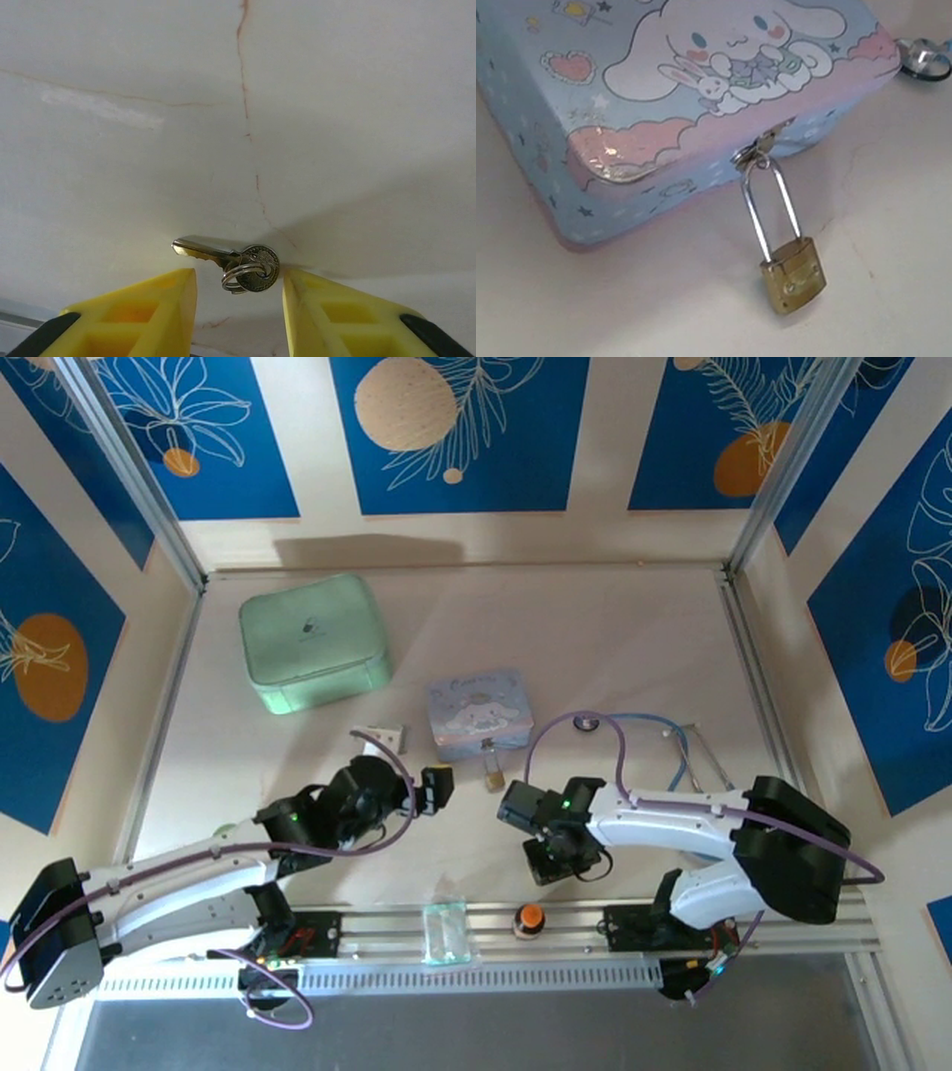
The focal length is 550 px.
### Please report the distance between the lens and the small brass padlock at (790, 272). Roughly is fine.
25 cm

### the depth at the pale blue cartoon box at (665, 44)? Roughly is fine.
22 cm

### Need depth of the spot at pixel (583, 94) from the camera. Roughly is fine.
19 cm

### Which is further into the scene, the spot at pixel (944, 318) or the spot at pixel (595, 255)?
The spot at pixel (944, 318)

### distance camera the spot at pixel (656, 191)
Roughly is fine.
22 cm

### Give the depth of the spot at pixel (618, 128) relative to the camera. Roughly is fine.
19 cm

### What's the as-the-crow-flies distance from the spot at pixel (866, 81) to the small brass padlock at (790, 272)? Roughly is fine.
9 cm

